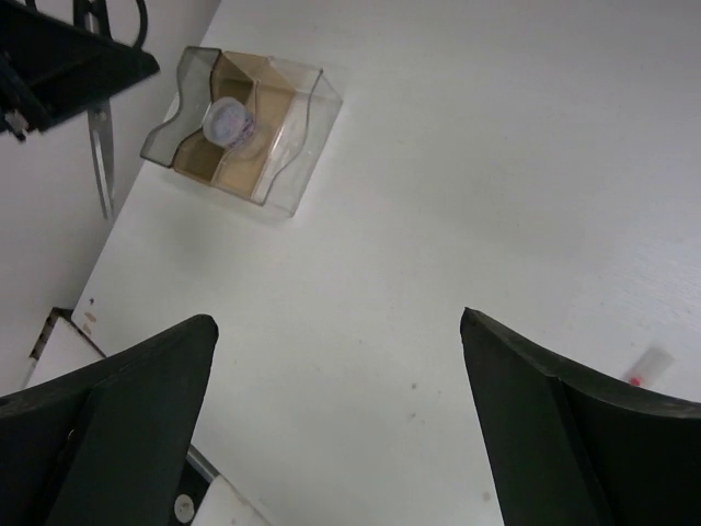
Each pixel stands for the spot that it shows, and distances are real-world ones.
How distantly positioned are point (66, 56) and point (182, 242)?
357mm

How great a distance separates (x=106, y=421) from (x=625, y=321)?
0.370 m

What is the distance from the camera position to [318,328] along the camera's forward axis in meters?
0.467

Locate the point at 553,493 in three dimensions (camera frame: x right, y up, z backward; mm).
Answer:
(38, -43, -82)

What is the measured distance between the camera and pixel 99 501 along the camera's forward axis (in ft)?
0.267

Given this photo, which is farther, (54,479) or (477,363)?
(477,363)

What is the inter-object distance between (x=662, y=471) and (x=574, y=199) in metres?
0.367

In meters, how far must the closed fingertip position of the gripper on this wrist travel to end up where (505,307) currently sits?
0.275

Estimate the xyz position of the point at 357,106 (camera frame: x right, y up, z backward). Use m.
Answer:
(0.006, 0.184, -0.498)

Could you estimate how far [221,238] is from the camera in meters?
0.556

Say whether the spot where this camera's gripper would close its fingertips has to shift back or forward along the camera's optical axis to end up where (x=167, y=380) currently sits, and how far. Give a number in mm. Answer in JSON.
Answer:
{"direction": "back", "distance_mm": 39}

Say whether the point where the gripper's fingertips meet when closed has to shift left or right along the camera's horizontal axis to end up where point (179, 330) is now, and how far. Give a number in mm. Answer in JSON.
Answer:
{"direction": "left", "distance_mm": 44}

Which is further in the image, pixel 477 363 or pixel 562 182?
pixel 562 182

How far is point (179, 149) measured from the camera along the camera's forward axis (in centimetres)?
52.3

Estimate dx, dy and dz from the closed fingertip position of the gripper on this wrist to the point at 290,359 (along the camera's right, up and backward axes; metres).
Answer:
(-0.062, -0.084, -0.326)

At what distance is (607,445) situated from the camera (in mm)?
64

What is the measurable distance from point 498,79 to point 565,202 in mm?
144

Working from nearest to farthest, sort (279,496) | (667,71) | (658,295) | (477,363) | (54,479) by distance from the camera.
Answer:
(54,479) < (477,363) < (658,295) < (667,71) < (279,496)

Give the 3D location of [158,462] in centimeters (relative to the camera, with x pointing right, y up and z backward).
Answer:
(-4.7, -4.8, -10.5)

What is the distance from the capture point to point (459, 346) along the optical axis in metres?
0.396

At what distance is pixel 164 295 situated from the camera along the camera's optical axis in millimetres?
584

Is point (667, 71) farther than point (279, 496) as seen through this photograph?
No

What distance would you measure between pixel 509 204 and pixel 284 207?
0.784 ft

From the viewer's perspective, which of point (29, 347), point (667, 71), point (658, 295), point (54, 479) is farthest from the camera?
point (29, 347)

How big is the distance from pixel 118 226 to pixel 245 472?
41.9 centimetres

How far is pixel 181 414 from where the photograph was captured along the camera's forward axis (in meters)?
0.119

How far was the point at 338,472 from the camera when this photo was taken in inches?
16.77
